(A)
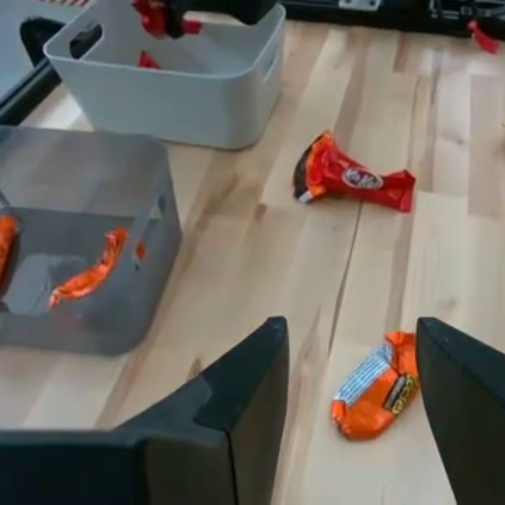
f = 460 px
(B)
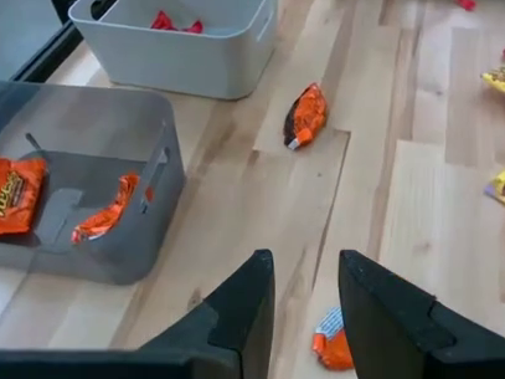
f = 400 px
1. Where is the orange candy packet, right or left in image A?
right
